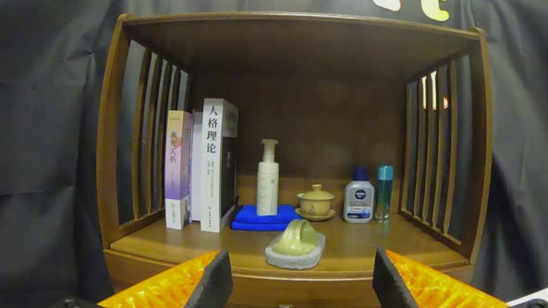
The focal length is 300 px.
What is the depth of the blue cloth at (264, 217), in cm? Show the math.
True size ≈ 12.9 cm
Opposite edges: (233, 217), (300, 217)
Size in the image = 300 − 233 = 67 px
Depth = focal length × true size ÷ size in the image = 300 × 12.9 ÷ 67 = 57.8 cm
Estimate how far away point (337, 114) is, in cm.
72.6
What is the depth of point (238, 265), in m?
0.371
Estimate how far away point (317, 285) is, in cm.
35.0
